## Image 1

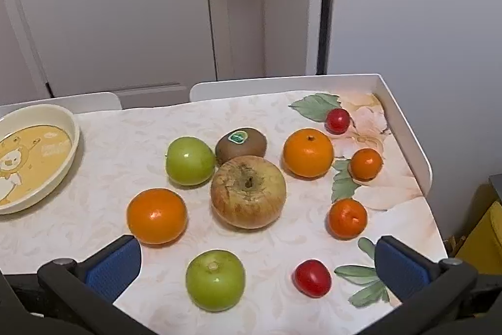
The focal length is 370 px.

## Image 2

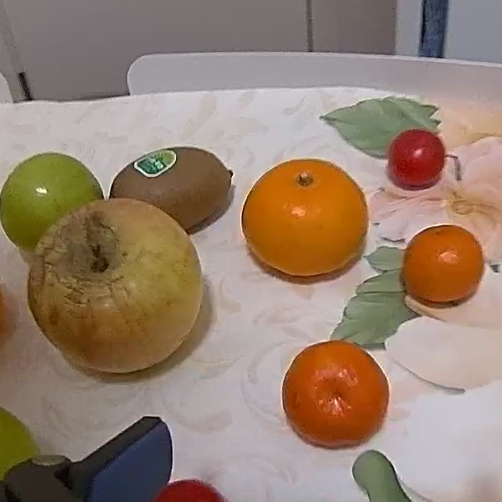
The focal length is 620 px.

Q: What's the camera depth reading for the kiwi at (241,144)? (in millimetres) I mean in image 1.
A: 413 millimetres or so.
